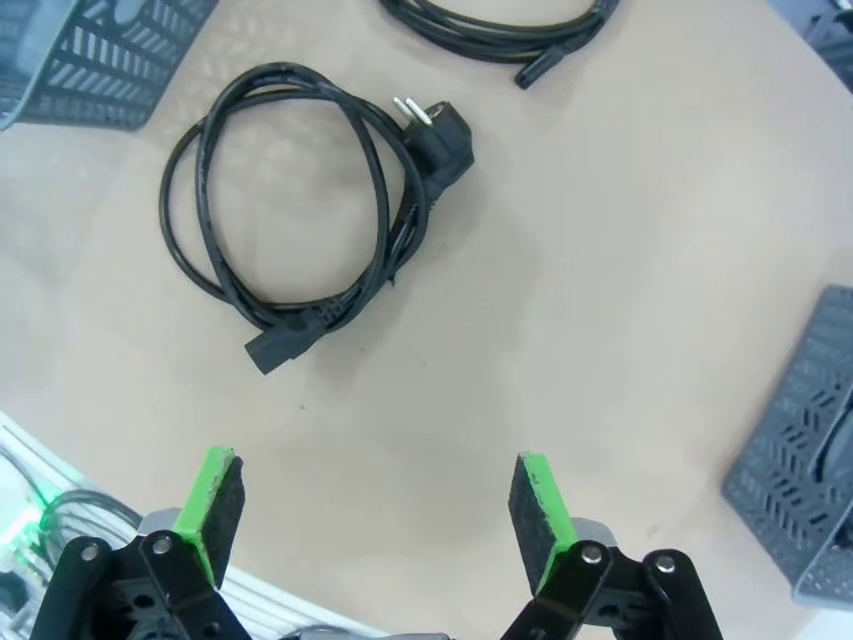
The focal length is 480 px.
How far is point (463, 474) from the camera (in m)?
0.313
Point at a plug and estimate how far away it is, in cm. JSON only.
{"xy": [436, 136], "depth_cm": 24.4}
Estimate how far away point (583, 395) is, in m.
0.300
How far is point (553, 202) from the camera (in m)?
0.278
